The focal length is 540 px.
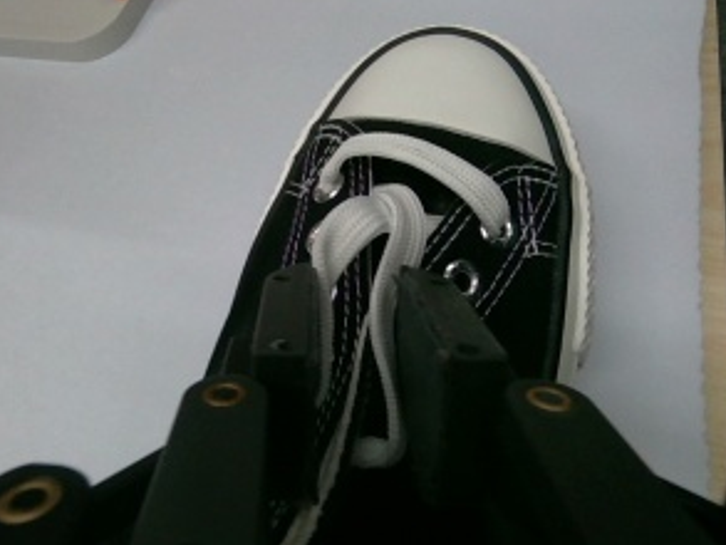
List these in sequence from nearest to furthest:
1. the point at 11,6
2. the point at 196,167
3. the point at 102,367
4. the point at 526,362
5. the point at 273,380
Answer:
the point at 273,380, the point at 526,362, the point at 102,367, the point at 196,167, the point at 11,6

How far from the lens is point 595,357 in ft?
0.532

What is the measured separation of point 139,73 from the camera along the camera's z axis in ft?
0.778

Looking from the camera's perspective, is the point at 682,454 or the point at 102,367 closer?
the point at 682,454

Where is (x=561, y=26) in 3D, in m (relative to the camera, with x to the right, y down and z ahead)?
(0.078, -0.098, 0.222)

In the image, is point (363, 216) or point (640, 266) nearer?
point (363, 216)

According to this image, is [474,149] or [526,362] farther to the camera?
[474,149]

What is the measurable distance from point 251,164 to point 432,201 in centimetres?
10.1

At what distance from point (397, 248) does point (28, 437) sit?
13.9cm

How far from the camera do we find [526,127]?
142mm

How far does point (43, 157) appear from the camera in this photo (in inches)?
8.65

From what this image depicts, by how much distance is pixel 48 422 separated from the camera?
166 millimetres

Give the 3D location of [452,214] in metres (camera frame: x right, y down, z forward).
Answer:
(0.020, -0.013, 0.126)

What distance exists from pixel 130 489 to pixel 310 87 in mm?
188

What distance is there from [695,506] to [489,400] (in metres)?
0.025

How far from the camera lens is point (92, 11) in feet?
0.806

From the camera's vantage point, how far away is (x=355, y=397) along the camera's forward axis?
99mm

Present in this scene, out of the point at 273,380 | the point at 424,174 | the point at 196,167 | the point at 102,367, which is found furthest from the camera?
the point at 196,167

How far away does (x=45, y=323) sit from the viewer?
18.2 cm

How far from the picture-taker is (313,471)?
8.9 cm

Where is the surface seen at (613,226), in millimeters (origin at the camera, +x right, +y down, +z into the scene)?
(79, -15, 180)

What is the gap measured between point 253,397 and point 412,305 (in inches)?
1.36
